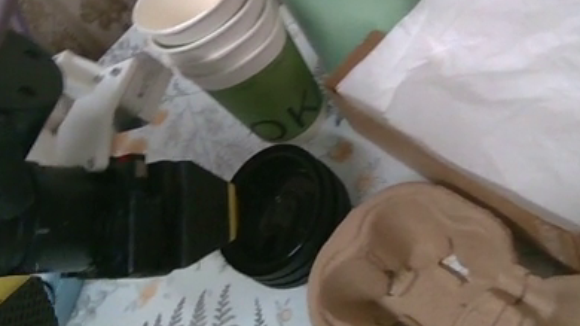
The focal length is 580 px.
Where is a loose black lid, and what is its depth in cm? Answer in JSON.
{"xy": [290, 213], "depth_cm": 39.1}
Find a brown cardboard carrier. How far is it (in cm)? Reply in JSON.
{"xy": [476, 317], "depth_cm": 28.3}
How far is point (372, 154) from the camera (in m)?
0.43
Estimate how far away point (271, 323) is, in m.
0.38
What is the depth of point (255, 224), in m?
0.40
